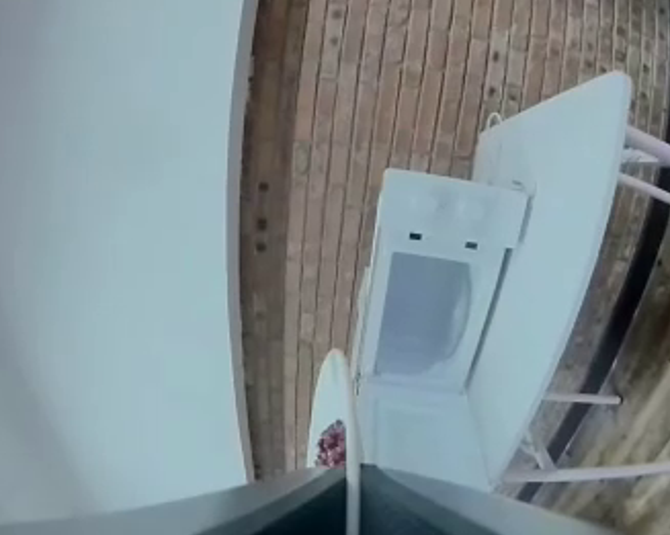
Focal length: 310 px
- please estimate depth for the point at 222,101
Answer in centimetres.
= 77.8
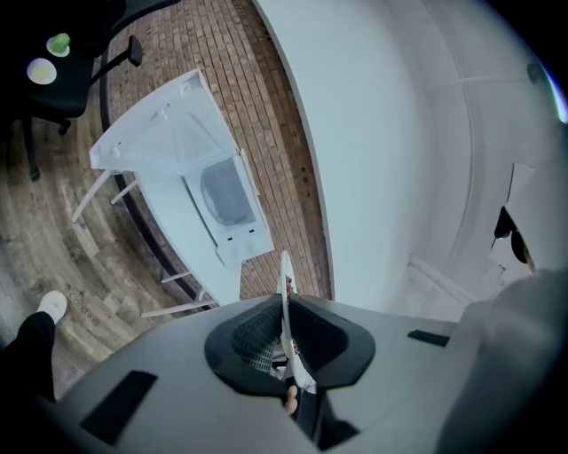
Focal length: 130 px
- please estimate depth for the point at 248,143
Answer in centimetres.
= 78.0
